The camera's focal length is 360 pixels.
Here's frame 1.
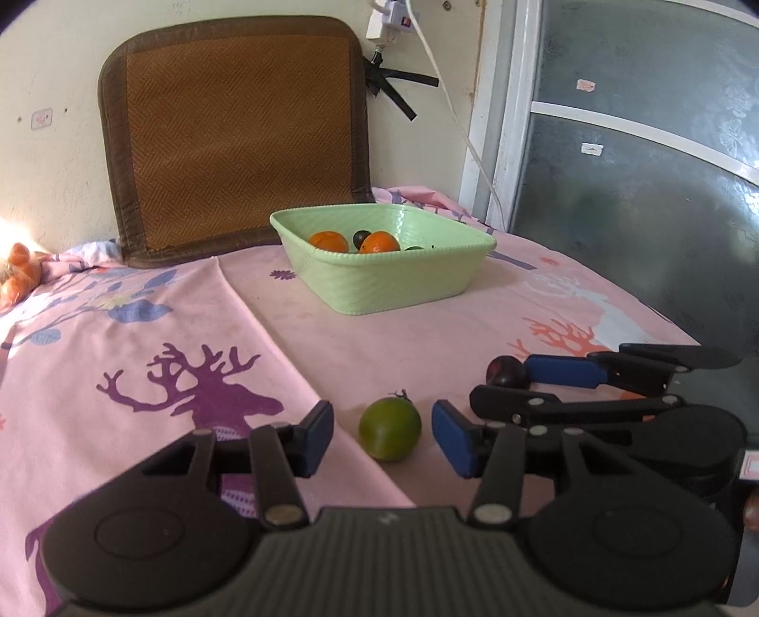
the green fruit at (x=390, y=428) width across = 30 millimeters.
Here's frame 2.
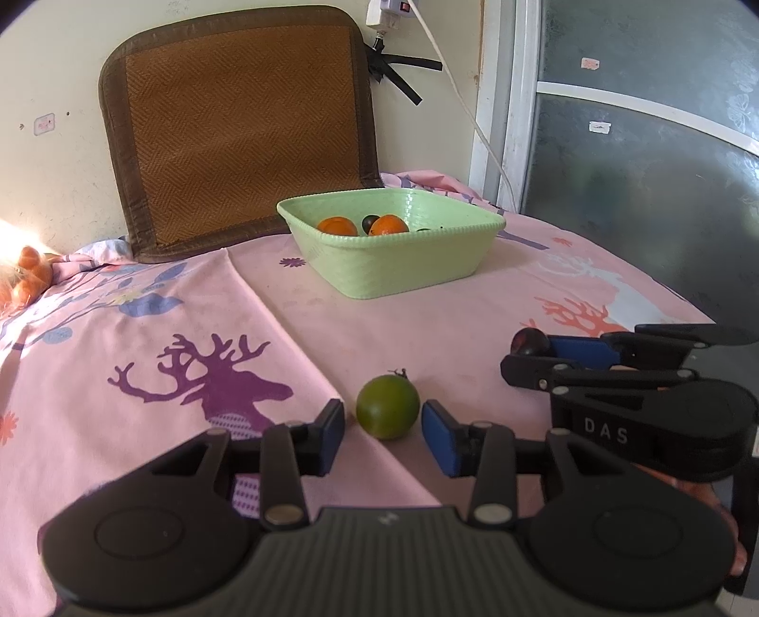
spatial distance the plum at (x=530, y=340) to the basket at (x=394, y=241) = 108 millimeters.
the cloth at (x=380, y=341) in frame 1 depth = 243 millimeters.
